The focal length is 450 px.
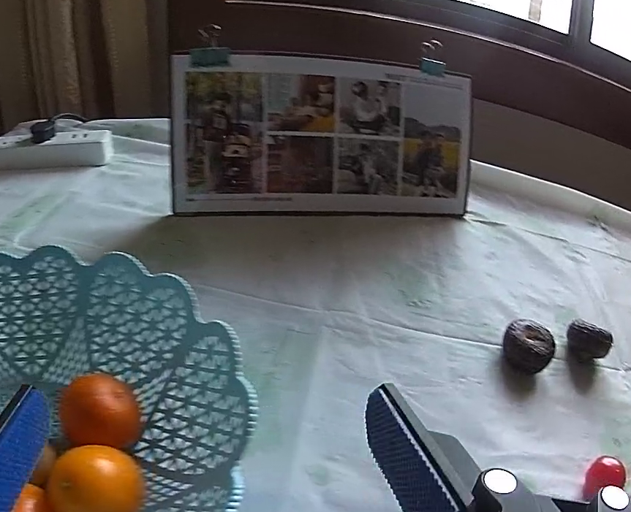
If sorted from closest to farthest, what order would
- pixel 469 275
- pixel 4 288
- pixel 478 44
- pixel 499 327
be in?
1. pixel 4 288
2. pixel 499 327
3. pixel 469 275
4. pixel 478 44

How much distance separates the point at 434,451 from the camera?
0.280 ft

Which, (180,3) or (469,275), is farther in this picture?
(180,3)

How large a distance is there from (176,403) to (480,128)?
2.440 ft

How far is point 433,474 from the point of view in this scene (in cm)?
7.9

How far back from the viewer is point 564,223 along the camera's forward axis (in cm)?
48.7

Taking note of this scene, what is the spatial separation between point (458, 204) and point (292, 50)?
0.478m

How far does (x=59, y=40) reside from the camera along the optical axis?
1.946 ft

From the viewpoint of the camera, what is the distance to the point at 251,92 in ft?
1.195

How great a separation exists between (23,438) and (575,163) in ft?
3.034

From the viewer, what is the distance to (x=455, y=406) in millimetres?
246

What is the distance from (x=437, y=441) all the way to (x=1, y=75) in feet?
2.883

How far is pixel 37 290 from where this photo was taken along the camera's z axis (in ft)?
0.718

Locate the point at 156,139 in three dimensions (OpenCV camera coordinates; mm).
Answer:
(-189, -144, 510)

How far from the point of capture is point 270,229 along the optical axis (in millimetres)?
377

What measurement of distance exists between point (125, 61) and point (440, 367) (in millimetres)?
713

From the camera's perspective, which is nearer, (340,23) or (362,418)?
(362,418)

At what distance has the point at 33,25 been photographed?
0.584 m

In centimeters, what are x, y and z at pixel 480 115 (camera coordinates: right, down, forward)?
(31.0, -25.1, 75.6)

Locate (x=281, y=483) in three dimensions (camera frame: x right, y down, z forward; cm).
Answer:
(-1.1, 10.5, 19.1)

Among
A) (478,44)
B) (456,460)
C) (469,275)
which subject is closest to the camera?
(456,460)

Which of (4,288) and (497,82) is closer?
(4,288)

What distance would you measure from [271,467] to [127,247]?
21.1 centimetres
